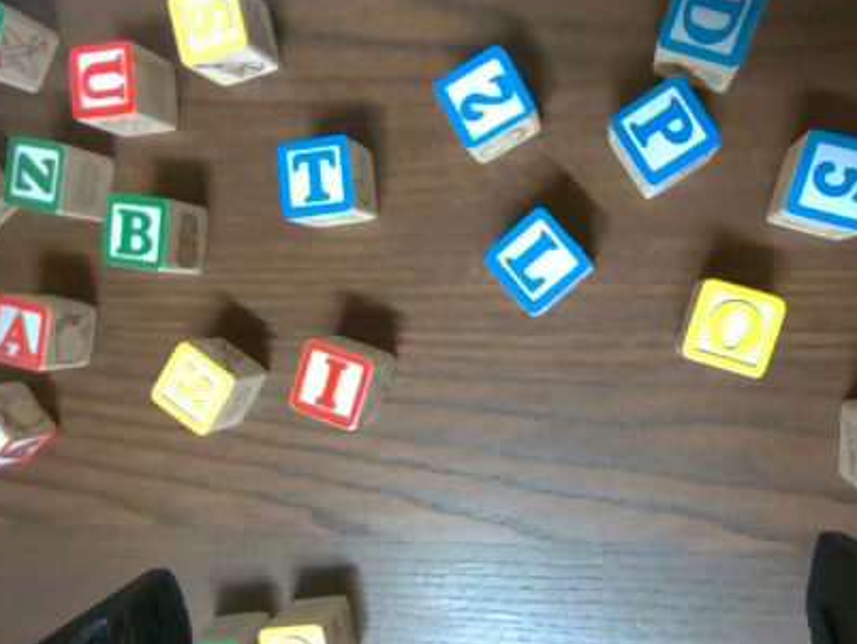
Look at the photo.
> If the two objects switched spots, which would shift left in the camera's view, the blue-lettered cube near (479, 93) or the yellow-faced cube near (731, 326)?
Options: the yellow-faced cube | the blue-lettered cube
the yellow-faced cube
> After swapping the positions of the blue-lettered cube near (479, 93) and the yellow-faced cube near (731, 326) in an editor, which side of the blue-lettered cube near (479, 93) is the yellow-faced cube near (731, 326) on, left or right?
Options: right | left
left
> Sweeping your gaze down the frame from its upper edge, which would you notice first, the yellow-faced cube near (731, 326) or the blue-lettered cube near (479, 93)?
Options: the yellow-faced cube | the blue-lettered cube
the blue-lettered cube
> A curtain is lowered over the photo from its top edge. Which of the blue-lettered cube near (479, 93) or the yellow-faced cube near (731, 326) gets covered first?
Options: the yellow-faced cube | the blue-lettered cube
the blue-lettered cube
